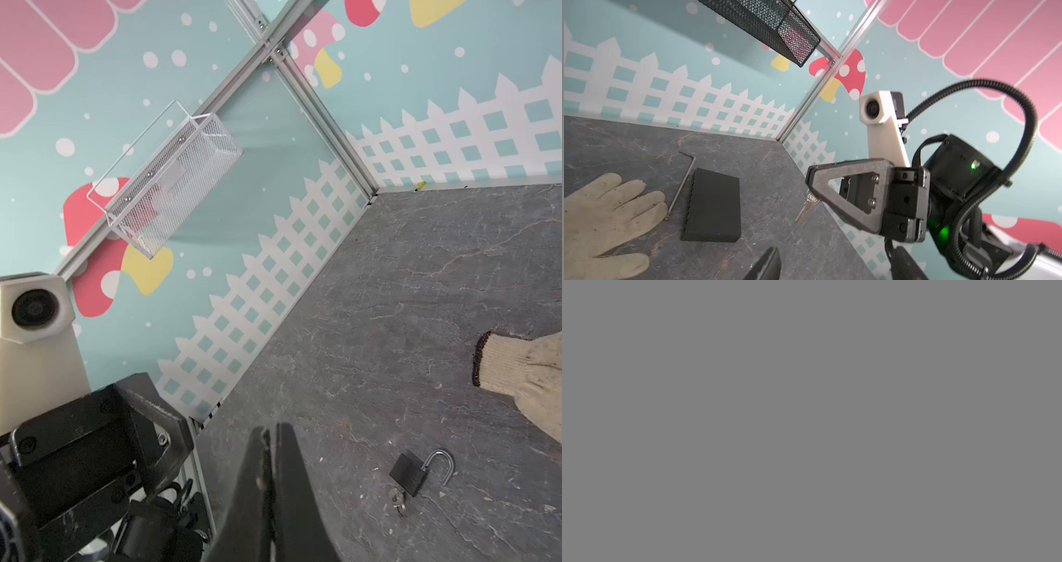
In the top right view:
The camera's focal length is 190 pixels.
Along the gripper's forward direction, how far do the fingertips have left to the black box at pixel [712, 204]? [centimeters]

26 centimeters

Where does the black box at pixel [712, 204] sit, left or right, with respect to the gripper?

left

